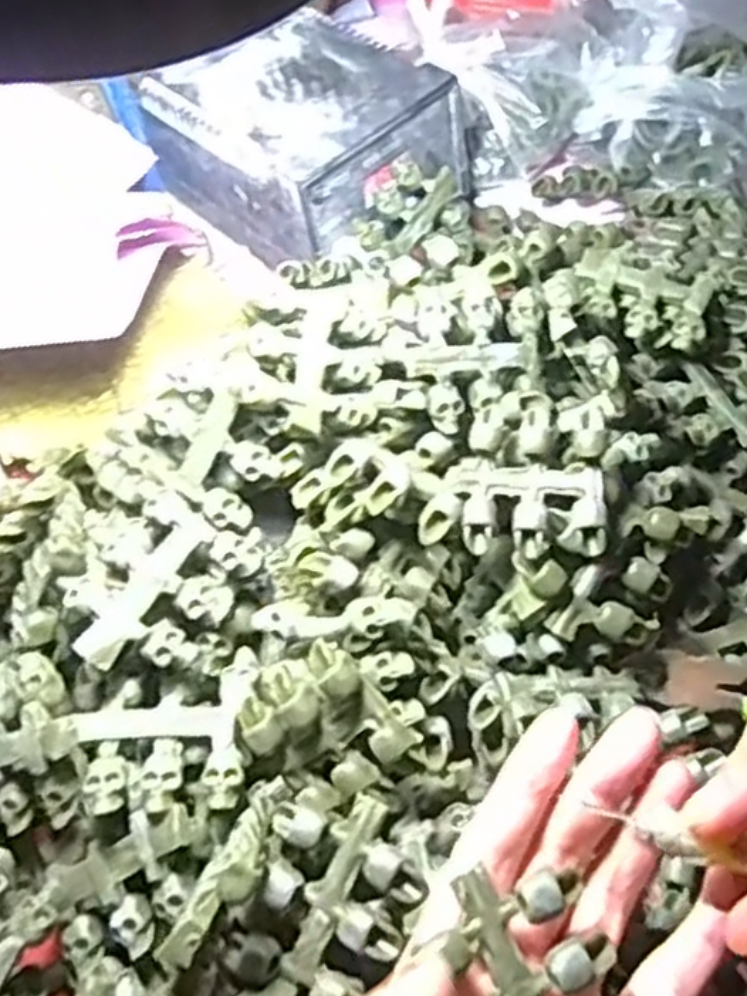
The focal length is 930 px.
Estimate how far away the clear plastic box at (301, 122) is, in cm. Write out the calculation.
Opposite edges: (166, 191), (451, 75)
True span ~ 17.0 cm
Span in the image = sqrt((451 - 166)**2 + (191 - 75)**2) = 308 px
Depth = focal length * true span / span in the image = 930 * 17.0 / 308 = 51.3 cm
